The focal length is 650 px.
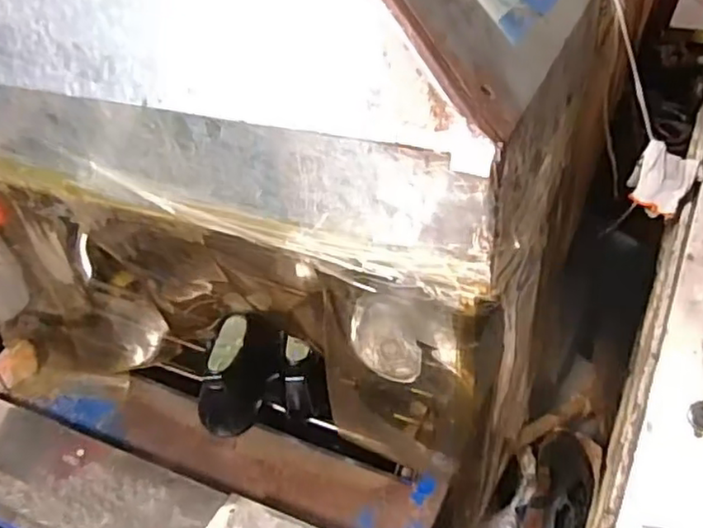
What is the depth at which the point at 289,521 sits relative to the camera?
707 mm

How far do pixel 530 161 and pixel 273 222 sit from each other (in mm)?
254

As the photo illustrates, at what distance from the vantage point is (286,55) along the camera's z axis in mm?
532

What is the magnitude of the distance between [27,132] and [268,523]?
0.514 metres

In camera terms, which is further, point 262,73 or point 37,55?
point 37,55

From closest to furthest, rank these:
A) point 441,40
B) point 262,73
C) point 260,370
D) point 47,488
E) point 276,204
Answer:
1. point 441,40
2. point 262,73
3. point 276,204
4. point 47,488
5. point 260,370

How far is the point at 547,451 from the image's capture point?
1.188 m

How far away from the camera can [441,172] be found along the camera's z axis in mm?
514

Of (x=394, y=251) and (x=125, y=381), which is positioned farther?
(x=125, y=381)

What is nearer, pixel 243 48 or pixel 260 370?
pixel 243 48

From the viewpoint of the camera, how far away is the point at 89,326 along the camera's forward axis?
3.181ft

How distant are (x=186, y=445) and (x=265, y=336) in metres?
0.178

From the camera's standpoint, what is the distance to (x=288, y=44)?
52.8 cm

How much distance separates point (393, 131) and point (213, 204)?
0.230 m

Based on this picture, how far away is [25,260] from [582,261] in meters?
1.292

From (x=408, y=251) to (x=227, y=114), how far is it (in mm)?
202

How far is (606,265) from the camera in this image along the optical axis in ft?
5.282

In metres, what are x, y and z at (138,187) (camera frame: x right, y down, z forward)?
(-0.224, -0.081, 0.681)

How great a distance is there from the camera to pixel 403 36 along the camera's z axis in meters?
0.489

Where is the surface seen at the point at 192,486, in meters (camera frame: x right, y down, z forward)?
(-0.180, 0.251, 0.751)

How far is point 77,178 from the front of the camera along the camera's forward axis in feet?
2.367

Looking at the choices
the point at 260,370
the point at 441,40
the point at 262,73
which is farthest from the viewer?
the point at 260,370

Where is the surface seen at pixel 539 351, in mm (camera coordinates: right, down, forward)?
(269, 125, 943)
